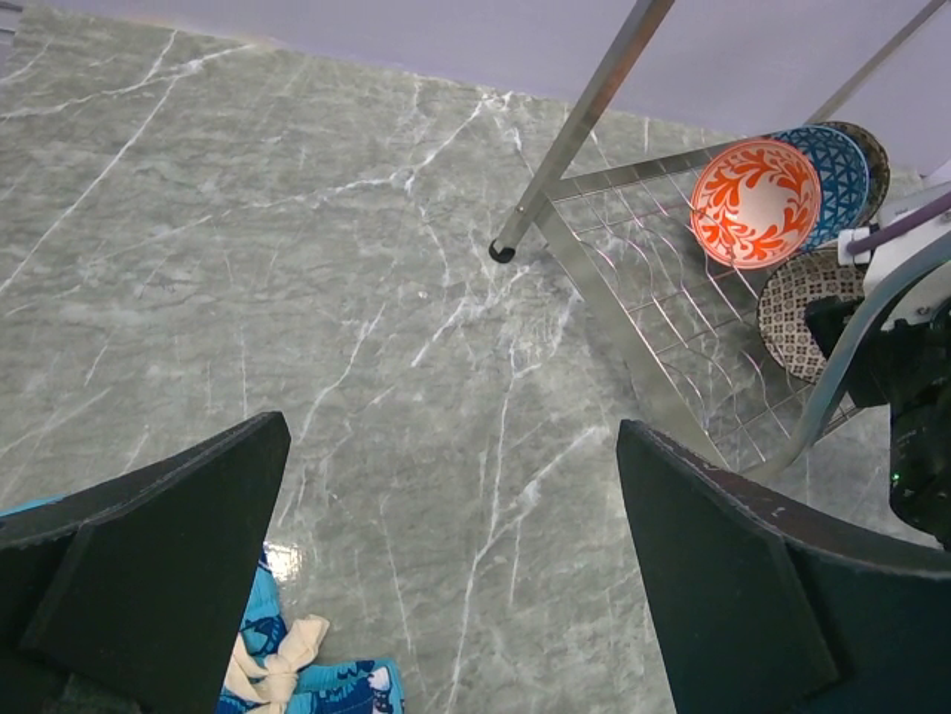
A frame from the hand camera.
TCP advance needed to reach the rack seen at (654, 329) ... 29.0cm
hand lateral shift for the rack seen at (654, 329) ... right 17.1cm
